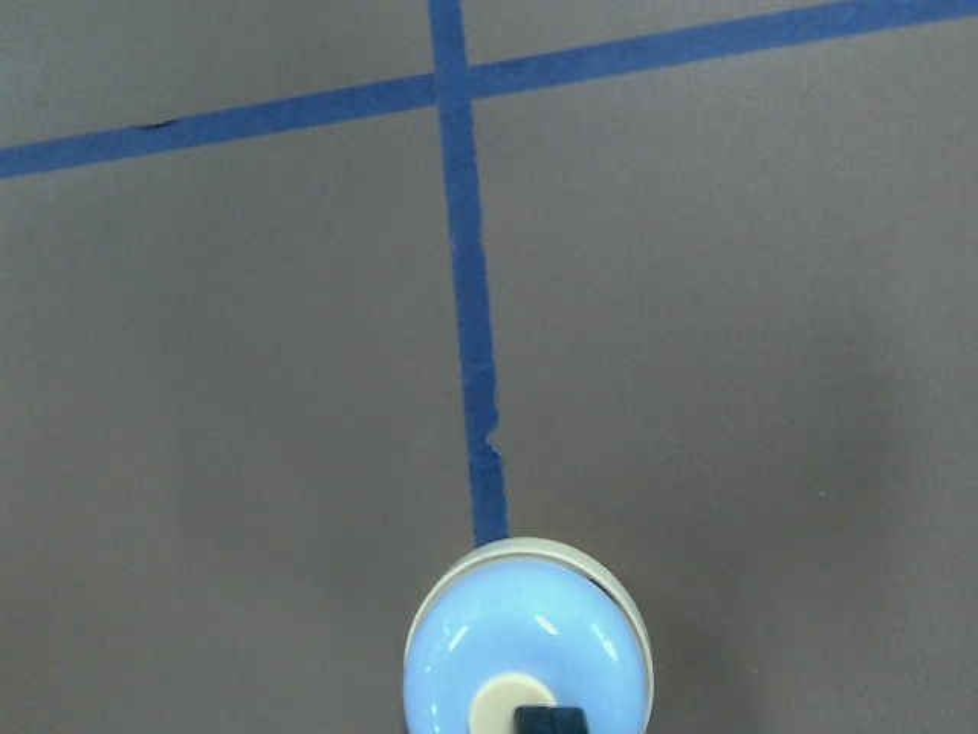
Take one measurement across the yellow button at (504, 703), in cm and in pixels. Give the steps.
True size ~ 1.8 cm
Endpoints: (471, 703), (555, 703)
Size in the image = 555 - 471 = 84 px
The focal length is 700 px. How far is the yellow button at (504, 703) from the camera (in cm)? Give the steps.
Depth = focal length * true size / size in the image = 700 * 1.8 / 84 = 15.0 cm
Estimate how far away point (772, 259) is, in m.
0.192
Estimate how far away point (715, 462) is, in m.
0.191
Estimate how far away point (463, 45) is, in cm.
21.1
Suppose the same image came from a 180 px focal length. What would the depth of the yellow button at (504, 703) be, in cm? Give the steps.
Depth = focal length * true size / size in the image = 180 * 1.8 / 84 = 3.9 cm
